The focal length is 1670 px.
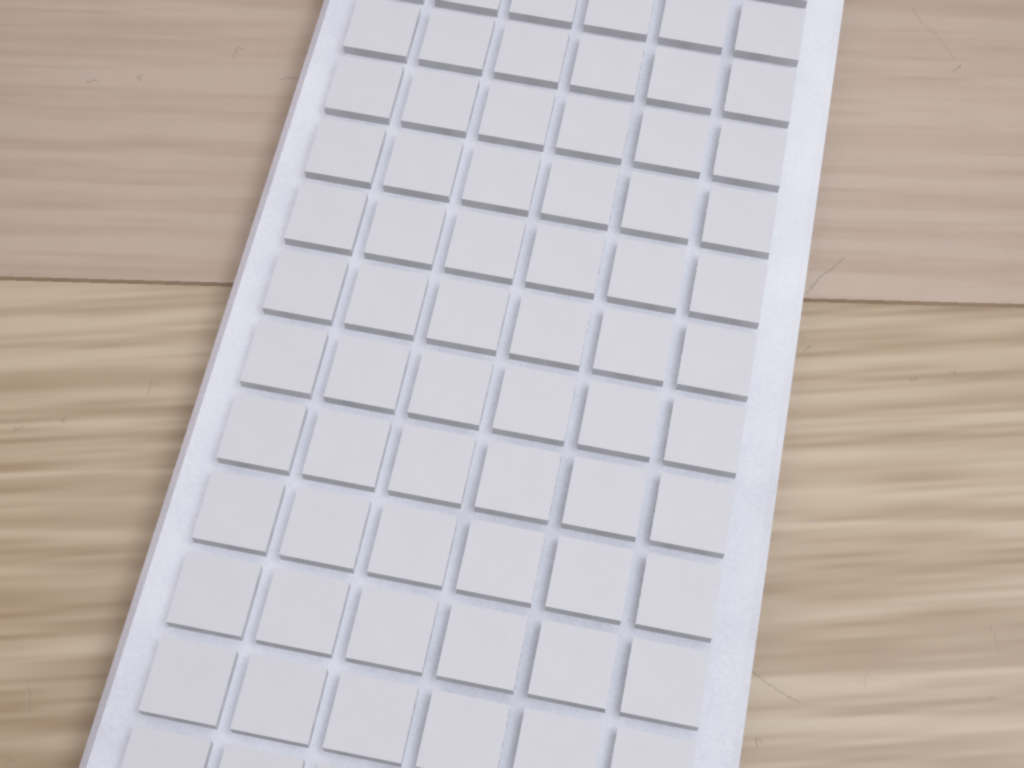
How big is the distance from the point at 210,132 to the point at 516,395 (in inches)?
4.47

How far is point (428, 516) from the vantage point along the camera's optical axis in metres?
0.355

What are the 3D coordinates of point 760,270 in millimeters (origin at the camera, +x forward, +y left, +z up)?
(384, -57, 26)

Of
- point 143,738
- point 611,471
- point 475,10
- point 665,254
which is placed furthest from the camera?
point 475,10

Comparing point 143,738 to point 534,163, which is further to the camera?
point 534,163

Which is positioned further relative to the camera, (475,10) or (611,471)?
(475,10)

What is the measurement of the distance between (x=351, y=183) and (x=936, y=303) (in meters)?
0.143

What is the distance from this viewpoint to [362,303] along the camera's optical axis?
379 mm

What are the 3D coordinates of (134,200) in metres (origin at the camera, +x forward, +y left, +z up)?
(0.410, 0.093, 0.045)

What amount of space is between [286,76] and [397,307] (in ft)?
0.281

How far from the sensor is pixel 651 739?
334mm

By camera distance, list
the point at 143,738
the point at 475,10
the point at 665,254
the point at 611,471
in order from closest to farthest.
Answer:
the point at 143,738 < the point at 611,471 < the point at 665,254 < the point at 475,10

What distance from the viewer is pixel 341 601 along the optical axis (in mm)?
346

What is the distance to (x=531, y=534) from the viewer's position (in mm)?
354

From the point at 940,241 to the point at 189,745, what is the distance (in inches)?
8.44

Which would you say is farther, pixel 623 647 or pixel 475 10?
pixel 475 10

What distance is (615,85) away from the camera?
408 millimetres

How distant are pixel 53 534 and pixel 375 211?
10.4 centimetres

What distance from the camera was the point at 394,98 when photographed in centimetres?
40.5

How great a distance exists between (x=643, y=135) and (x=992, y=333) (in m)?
0.096

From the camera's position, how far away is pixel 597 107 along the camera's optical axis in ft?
1.327

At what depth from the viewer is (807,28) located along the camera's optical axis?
0.421 metres

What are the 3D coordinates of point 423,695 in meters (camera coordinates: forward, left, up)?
(0.340, 0.018, -0.064)
